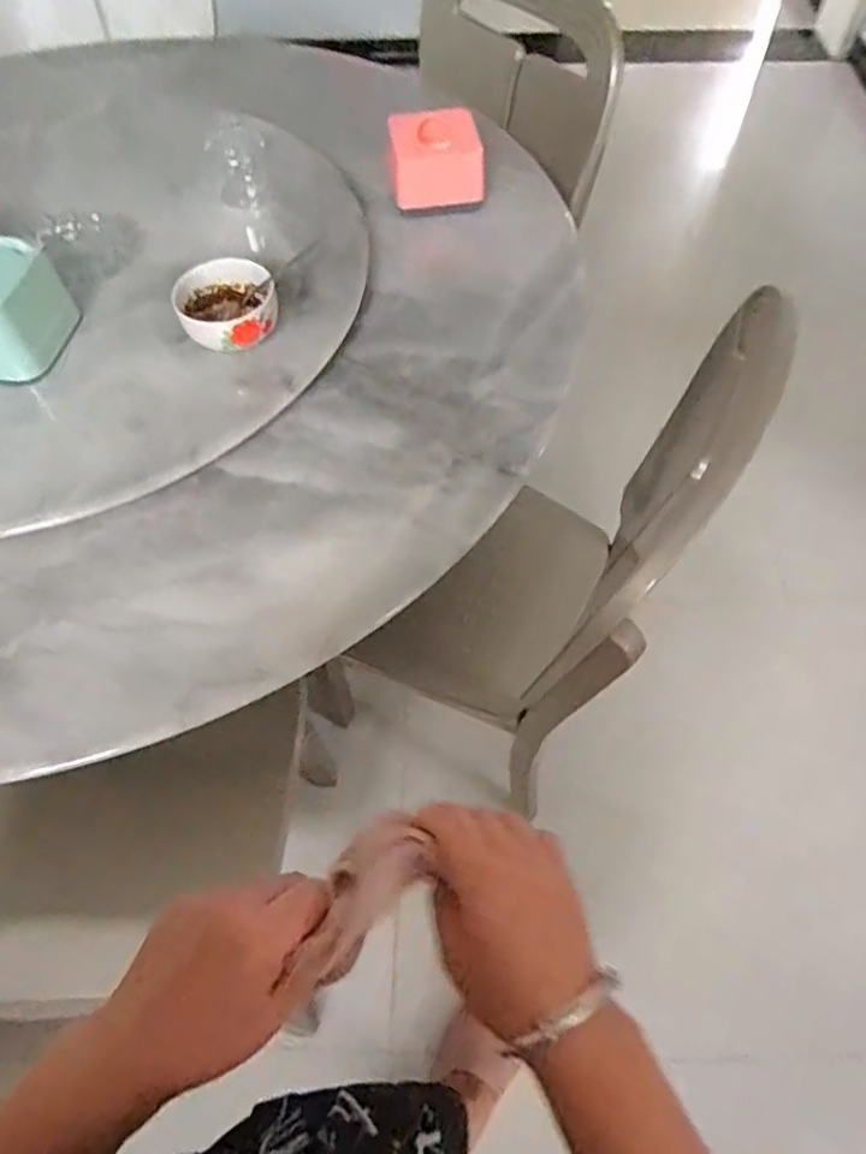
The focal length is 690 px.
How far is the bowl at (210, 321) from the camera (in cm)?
71.2
